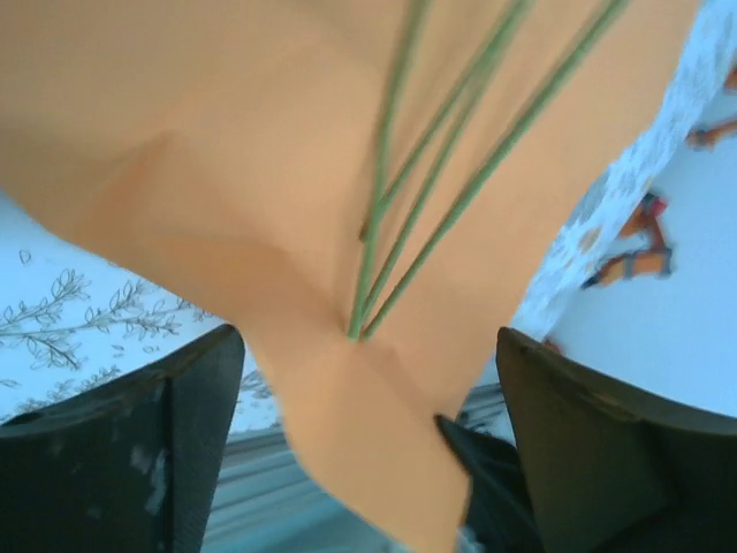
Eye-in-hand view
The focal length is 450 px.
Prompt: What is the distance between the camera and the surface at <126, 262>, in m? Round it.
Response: About 0.17m.

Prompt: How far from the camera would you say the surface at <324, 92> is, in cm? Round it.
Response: 19cm.

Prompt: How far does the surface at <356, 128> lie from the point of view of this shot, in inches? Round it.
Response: 8in or so.

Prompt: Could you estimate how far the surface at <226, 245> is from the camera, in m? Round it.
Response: Close to 0.20m.

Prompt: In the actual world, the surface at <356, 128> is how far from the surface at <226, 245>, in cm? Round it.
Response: It's about 8cm.

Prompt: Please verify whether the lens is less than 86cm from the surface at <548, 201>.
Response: yes

